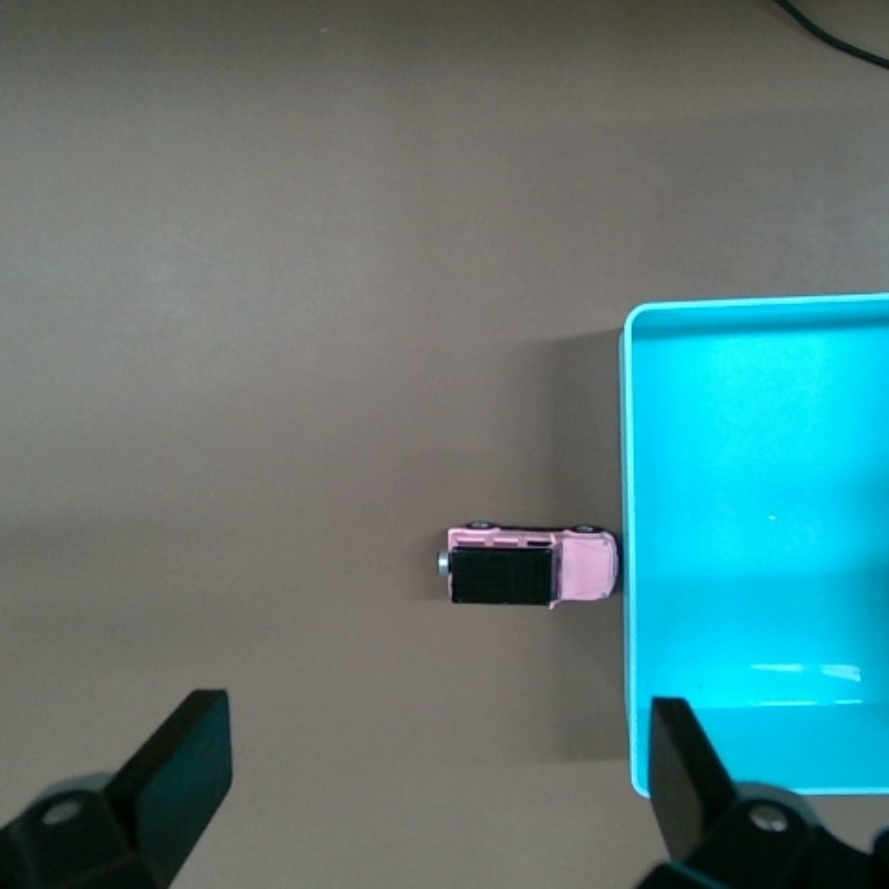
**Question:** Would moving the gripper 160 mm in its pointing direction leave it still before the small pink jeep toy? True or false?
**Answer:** true

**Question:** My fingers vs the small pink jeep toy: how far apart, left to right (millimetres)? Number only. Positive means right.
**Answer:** 13

